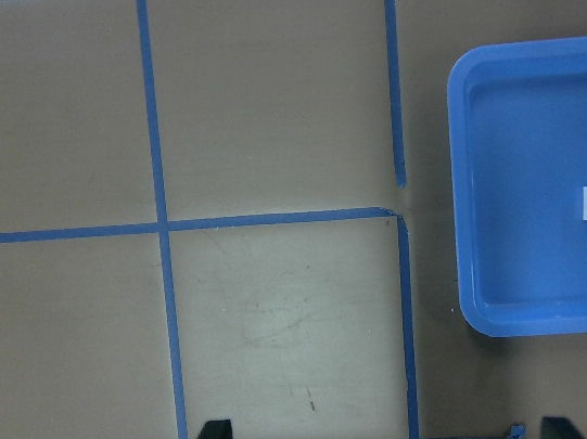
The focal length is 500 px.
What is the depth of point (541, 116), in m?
0.481
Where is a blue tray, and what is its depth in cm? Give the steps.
Position in the image: (553, 117)
Endpoints: (569, 39), (586, 330)
Apparent span = √((586 - 569)² + (330 - 39)²) = 291 px
Physical span ≈ 26.5 cm
Depth = focal length × physical span / apparent span = 500 × 26.5 / 291 = 45.5 cm
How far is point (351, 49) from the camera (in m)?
0.488
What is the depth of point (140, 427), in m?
0.535
